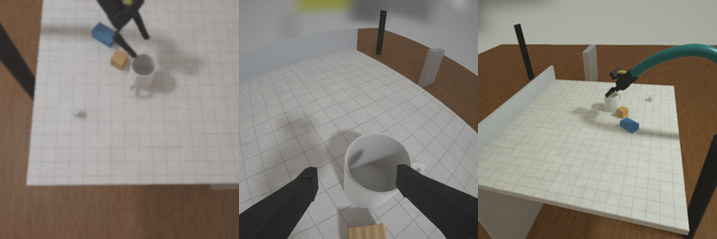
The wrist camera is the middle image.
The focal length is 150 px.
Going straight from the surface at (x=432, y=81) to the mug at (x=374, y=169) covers 238 cm.
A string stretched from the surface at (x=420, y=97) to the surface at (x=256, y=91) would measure 53 cm.
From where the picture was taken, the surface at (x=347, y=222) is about 19 cm away.
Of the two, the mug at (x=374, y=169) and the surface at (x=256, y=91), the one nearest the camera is the mug at (x=374, y=169).
